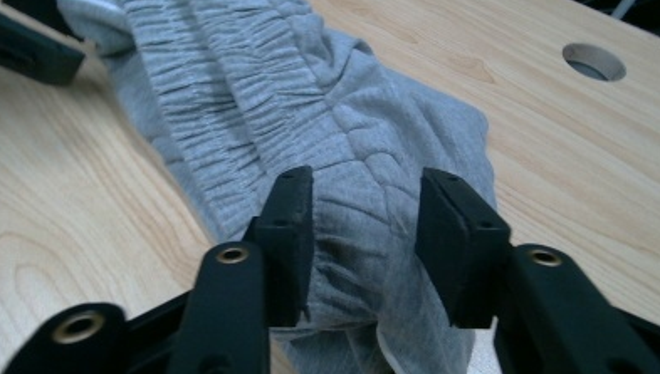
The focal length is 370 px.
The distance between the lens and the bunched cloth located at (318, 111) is 6.7 in.
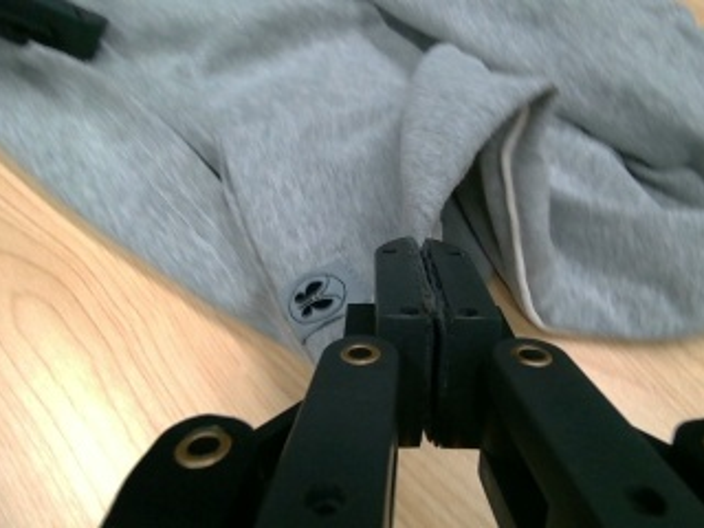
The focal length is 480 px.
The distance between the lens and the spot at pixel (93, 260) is 6.7 in.
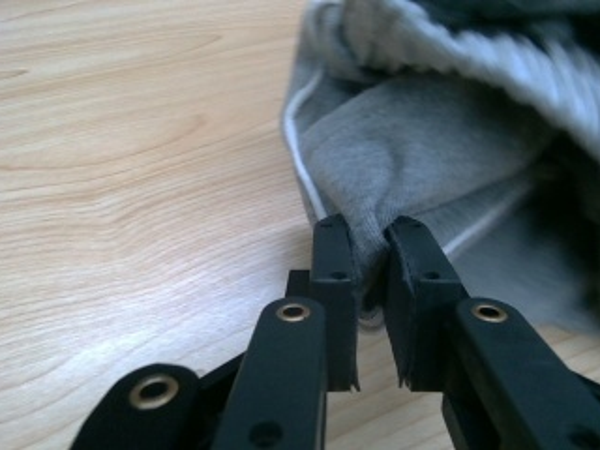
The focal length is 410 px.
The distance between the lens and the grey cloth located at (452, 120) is 4.3 in.
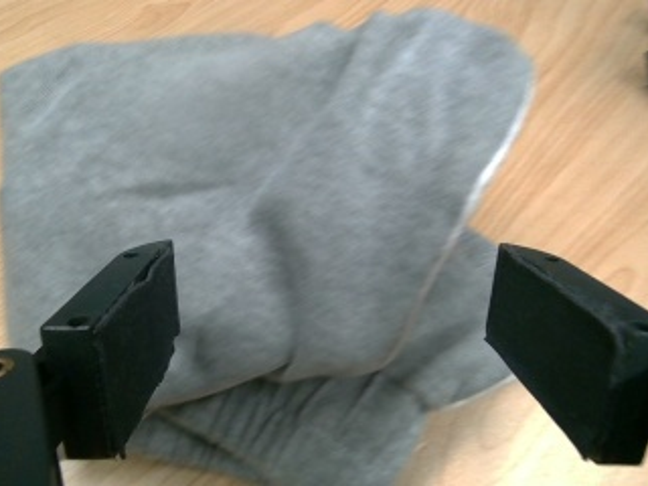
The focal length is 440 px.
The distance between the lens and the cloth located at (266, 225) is 6.8 in.
